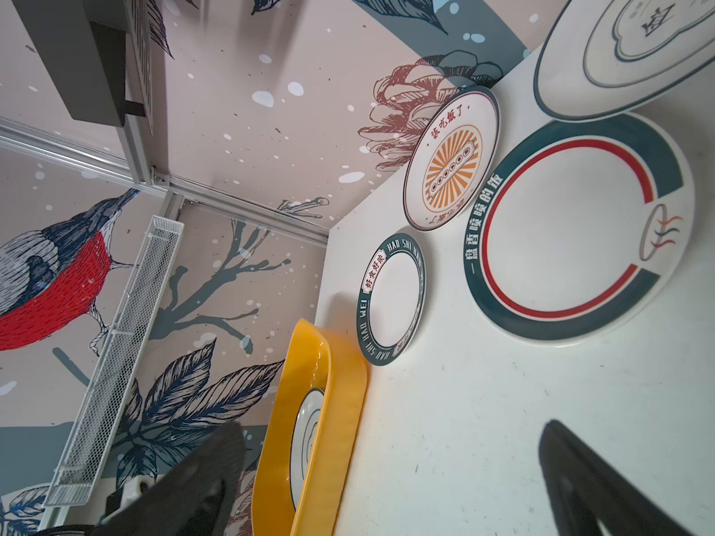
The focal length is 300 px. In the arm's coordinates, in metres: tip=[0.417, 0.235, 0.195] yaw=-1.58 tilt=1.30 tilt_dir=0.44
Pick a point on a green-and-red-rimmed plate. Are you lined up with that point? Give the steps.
Green-and-red-rimmed plate: at (579, 226)
Spot straight below the gripper: (645, 450)
Gap right in the image ≈ 0.018 m, after correcting for the viewing angle (in raw pixels, the point is left of the landing spot)
Gap up in the image ≈ 0.142 m
Image right, in the arm's axes = (cos(yaw), sin(yaw)) = (cos(-1.58), sin(-1.58)) = (-0.009, -1.000)
Image up, in the arm's axes = (-sin(yaw), cos(yaw)) = (1.000, -0.009)
Move = gap right · image right + gap up · image up = 0.018 · (-0.009, -1.000) + 0.142 · (1.000, -0.009) = (0.142, -0.019) m
Goal = tip + move = (0.417, 0.235) + (0.142, -0.019) = (0.559, 0.216) m
Length of the move = √(0.142² + (-0.019)²) = 0.143 m
Lined up (within 0.02 m)? 0.143 ≥ 0.02, so no
